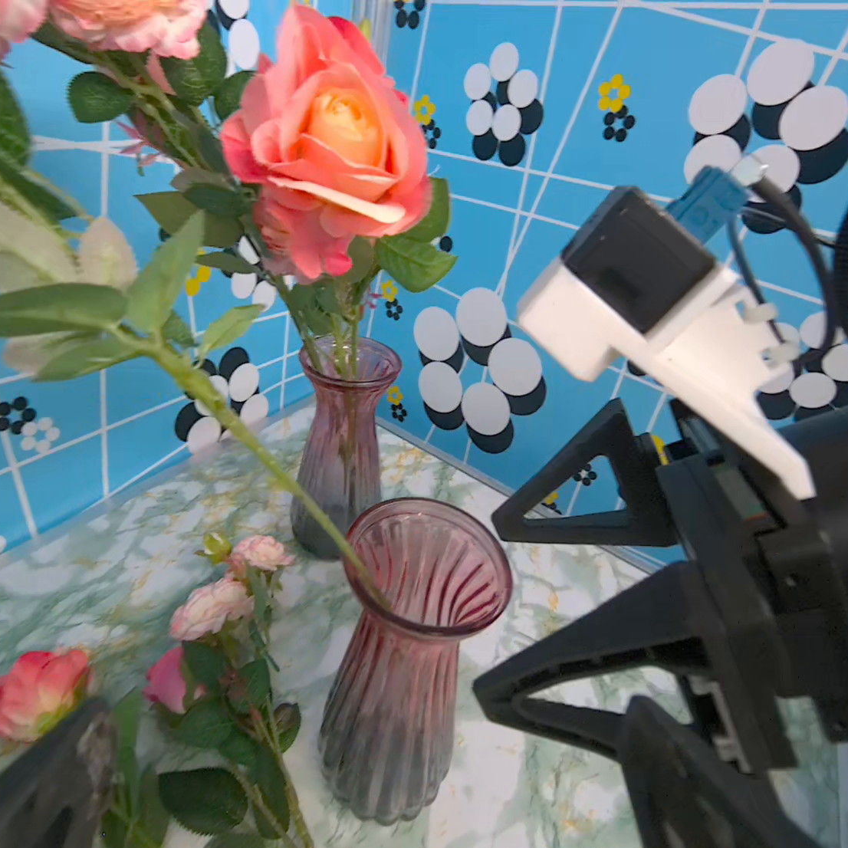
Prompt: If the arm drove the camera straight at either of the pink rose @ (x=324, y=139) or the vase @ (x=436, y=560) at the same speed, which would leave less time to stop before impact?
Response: the pink rose

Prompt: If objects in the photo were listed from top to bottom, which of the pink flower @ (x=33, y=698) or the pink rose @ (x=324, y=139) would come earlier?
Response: the pink rose

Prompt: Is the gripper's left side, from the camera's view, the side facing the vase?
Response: no

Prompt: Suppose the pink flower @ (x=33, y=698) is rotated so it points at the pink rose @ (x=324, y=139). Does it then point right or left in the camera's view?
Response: right

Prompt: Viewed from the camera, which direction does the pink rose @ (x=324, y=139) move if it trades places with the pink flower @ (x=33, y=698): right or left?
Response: left

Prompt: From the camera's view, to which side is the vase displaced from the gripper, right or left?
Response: right

